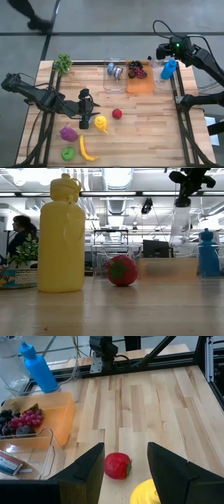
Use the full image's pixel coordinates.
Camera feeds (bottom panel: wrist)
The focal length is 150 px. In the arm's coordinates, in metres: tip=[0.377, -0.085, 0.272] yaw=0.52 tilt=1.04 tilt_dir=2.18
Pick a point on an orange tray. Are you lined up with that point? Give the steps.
Orange tray: pixel (63, 420)
Going straight down, the gripper lands at: (135, 496)
Offset right in the image ≈ -0.196 m
Offset up in the image ≈ 0.234 m
Image right, in the arm's axes = (cos(yaw), sin(yaw)) = (cos(0.52), sin(0.52)) = (0.868, 0.497)
Image up, in the arm's axes = (-sin(yaw), cos(yaw)) = (-0.497, 0.868)
Move = offset right · image right + offset up · image up = -0.196 · (0.868, 0.497) + 0.234 · (-0.497, 0.868) = (-0.286, 0.106) m
New position = tip + move = (0.377, -0.085) + (-0.286, 0.106) = (0.091, 0.021) m
Length of the move = √((-0.286)² + 0.106²) = 0.305 m
Lined up (within 0.02 m)? 0.305 ≥ 0.02, so no
